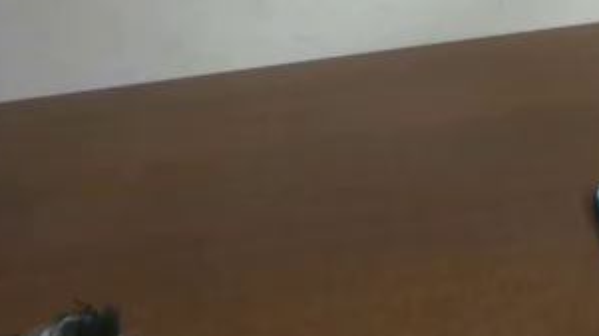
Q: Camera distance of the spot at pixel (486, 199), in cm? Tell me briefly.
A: From the viewpoint of this photo, the spot at pixel (486, 199) is 39.8 centimetres away.
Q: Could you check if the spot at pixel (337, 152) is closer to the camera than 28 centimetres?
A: No
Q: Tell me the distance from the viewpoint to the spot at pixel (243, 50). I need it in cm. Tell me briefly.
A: Relative to the camera, the spot at pixel (243, 50) sits at a depth of 63.4 centimetres.
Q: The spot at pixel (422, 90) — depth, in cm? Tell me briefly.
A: The z-distance from the camera to the spot at pixel (422, 90) is 53.9 centimetres.
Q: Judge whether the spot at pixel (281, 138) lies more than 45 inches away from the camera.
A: No
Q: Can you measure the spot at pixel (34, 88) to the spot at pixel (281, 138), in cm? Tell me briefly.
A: The distance from the spot at pixel (34, 88) to the spot at pixel (281, 138) is 28.5 centimetres.
